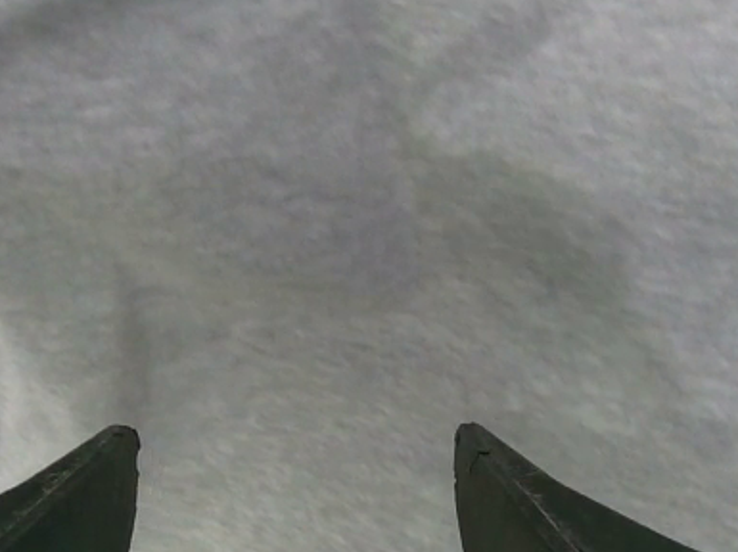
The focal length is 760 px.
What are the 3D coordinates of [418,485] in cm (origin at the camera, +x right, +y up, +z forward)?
(1.7, -7.1, 25.1)

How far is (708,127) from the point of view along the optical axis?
0.689 ft

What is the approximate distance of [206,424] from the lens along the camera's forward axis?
0.948 ft

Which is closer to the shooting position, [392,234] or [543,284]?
[543,284]

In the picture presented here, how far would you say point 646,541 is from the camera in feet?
0.29

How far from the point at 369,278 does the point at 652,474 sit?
107 mm

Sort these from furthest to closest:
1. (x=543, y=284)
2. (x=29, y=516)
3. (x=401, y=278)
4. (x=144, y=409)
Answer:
1. (x=144, y=409)
2. (x=401, y=278)
3. (x=543, y=284)
4. (x=29, y=516)

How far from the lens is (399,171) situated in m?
0.25

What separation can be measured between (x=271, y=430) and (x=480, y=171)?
120 millimetres

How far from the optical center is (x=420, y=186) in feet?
0.81

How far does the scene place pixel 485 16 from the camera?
0.768 feet

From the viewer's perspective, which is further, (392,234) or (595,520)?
(392,234)

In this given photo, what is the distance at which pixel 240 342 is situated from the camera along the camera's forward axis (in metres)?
0.28

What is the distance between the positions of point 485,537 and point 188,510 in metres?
0.20

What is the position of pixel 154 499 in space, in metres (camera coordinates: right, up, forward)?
(-0.089, -0.093, 0.302)

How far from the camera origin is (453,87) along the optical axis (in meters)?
0.24

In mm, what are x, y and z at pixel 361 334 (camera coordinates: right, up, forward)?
(-3, -20, 259)

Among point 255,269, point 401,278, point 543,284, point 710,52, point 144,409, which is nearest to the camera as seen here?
point 710,52

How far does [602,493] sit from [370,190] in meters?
0.12

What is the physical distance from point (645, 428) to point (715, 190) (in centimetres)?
6.9

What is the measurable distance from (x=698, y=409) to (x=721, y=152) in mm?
70

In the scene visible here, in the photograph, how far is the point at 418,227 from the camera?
0.25 meters

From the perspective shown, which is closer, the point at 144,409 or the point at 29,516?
the point at 29,516
